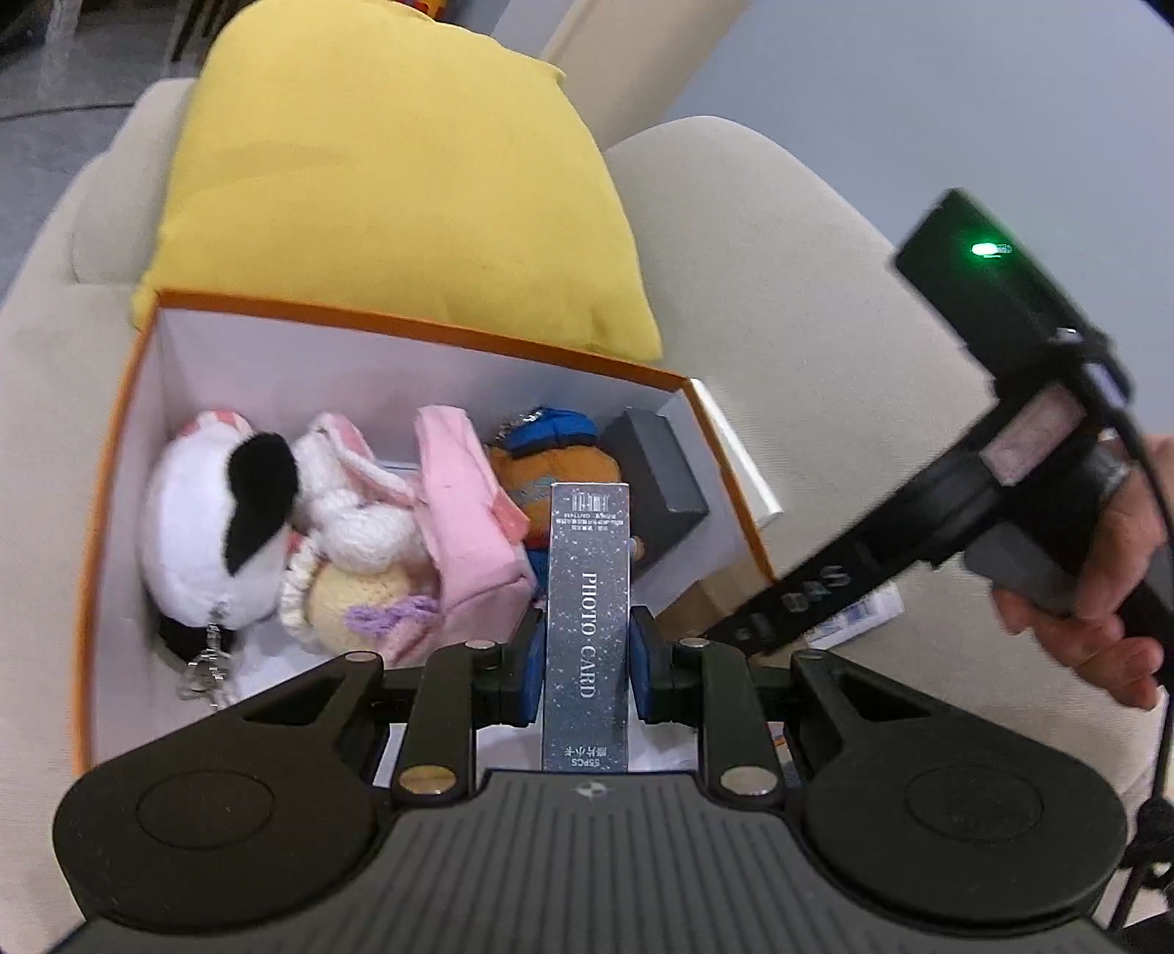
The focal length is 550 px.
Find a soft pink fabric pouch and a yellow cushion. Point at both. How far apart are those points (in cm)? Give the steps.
Soft pink fabric pouch: pixel (475, 531), depth ≈ 22.4 cm
Yellow cushion: pixel (373, 157), depth ≈ 30.9 cm
Gap across the image ≈ 26.6 cm
Depth gap = 30.9 - 22.4 = 8.5 cm
Distance = sqrt(gap across the image^2 + depth gap^2) = sqrt(26.6^2 + 8.5^2) = 27.9 cm
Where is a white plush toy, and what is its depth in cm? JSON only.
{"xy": [213, 531], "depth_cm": 16.9}
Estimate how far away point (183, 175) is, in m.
0.250
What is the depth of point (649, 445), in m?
0.304
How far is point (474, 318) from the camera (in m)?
0.371
